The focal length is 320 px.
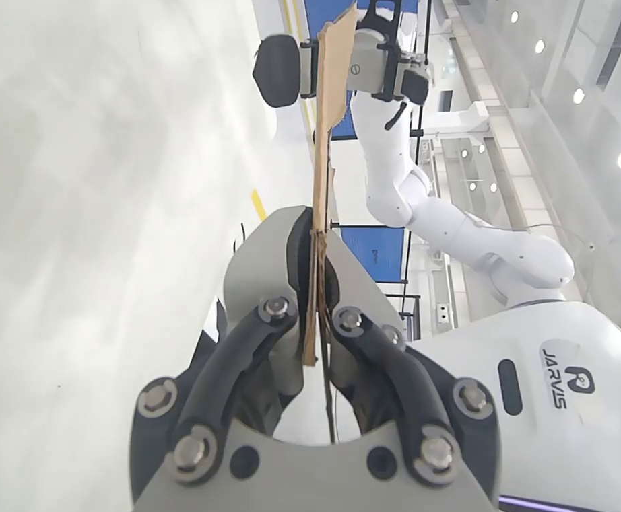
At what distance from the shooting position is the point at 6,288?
19.7cm

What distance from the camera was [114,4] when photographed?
0.26 meters

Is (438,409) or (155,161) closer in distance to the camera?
(438,409)

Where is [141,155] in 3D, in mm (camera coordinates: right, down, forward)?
(-165, -98, 307)

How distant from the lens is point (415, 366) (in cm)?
7.9

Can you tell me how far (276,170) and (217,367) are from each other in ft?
8.02

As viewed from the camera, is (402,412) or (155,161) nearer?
(402,412)

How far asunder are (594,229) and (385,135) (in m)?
4.84

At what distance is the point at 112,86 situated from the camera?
0.872 feet

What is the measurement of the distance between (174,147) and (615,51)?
5155 mm

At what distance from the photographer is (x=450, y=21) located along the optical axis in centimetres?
559.1

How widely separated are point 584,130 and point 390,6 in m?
5.11

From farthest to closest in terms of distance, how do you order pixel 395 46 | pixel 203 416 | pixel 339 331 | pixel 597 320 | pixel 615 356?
pixel 597 320
pixel 615 356
pixel 395 46
pixel 339 331
pixel 203 416

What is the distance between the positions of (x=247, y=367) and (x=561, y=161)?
5.57 m

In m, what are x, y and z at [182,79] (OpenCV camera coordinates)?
(-0.149, -0.205, 0.360)

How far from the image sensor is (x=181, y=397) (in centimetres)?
7.5

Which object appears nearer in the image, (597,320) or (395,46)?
(395,46)

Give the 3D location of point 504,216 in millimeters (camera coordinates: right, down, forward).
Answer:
(3233, -655, 5197)

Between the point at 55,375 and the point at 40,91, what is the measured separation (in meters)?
0.20

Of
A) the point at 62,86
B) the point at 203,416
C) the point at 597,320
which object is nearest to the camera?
the point at 203,416

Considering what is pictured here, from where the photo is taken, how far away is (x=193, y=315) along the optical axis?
1.389 ft

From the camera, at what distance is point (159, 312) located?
35.2 centimetres

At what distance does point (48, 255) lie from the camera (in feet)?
0.73
